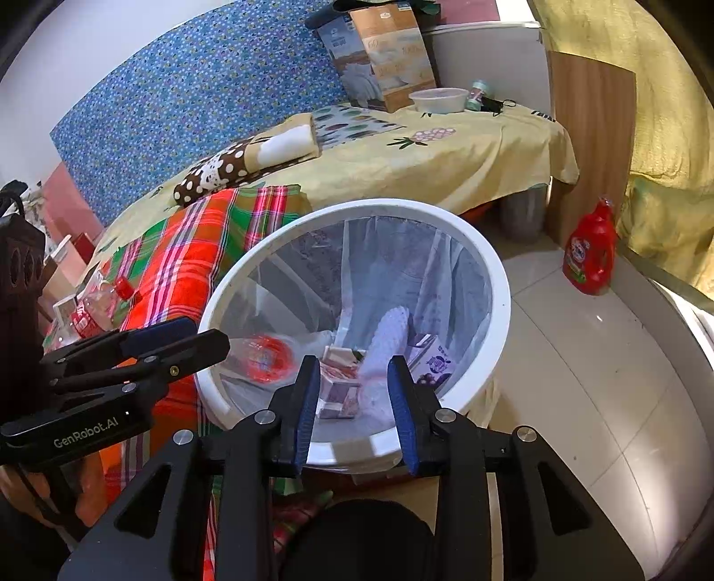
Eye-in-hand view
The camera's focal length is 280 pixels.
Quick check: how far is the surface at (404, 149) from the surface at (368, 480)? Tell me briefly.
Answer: Looks like 0.647 m.
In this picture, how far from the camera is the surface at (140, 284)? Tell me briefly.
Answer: Depth: 0.297 m.
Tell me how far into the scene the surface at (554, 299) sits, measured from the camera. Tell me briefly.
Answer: 0.667 m.
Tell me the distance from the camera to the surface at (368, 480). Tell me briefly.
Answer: Close to 0.302 m.
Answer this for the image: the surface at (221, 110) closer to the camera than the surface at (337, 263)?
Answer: no
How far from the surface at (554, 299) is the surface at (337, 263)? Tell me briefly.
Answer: Just about 0.730 m.
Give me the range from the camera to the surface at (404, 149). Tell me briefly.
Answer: That's 0.566 m.
